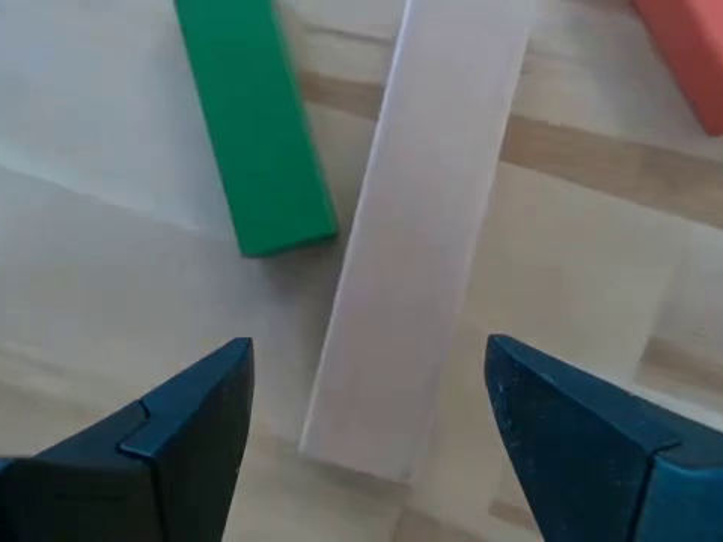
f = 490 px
forward distance from the fingertips along the tool axis to the green block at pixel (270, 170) ... 27 millimetres
left-right and up-down from the gripper axis to the green block ... 25 millimetres to the left, 37 millimetres up
